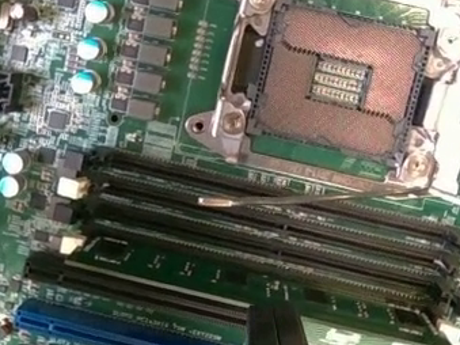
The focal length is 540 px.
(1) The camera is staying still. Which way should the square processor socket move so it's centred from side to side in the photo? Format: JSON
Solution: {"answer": "left"}
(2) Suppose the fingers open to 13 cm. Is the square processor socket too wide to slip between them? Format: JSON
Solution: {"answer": false}
